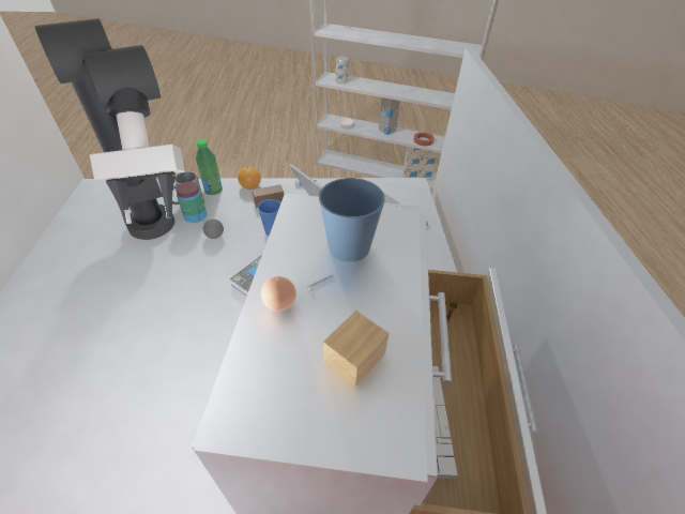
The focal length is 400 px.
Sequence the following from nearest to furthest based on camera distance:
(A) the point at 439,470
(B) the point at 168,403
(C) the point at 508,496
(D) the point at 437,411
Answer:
(C) the point at 508,496 → (A) the point at 439,470 → (D) the point at 437,411 → (B) the point at 168,403

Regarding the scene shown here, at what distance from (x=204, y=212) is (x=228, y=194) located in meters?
0.13

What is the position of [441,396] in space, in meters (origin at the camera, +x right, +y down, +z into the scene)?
(0.169, 0.238, 0.680)

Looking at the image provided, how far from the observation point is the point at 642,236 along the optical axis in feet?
6.96

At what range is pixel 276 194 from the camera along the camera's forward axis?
123.9cm

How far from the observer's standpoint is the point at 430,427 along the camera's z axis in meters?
0.43

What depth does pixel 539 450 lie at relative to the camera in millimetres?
747

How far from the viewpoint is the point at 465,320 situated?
81.1 cm

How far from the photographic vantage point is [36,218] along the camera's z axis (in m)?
1.12

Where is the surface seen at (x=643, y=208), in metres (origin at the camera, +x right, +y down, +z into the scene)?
(1.730, -0.280, 2.293)

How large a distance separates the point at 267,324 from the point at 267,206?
677mm

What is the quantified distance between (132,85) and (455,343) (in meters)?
0.79

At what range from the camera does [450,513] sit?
0.50 metres

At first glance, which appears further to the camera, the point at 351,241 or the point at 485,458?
the point at 485,458

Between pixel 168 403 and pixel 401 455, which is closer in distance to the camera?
pixel 401 455

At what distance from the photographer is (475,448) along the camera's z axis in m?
0.64

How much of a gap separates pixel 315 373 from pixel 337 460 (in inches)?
3.93

